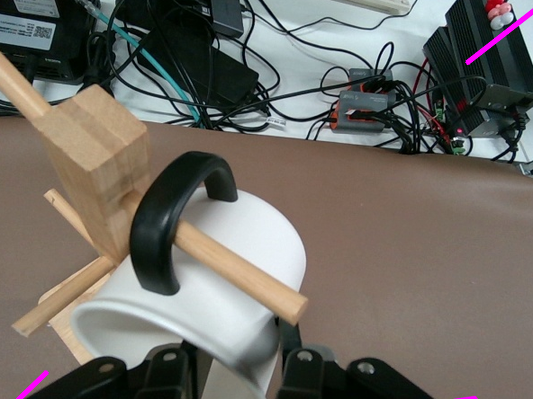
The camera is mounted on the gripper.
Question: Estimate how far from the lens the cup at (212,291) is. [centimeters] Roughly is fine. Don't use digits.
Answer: Thirteen centimetres

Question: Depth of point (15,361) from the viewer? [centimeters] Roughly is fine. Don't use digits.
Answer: Thirty-five centimetres

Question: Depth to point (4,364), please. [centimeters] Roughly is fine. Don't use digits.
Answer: Thirty-five centimetres

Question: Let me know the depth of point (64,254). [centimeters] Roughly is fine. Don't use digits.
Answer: Forty-one centimetres

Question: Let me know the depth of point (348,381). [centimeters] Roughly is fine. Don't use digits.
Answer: Eleven centimetres

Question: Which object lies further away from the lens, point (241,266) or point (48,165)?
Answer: Point (48,165)

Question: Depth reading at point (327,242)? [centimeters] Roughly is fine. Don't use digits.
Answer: Fifty-one centimetres

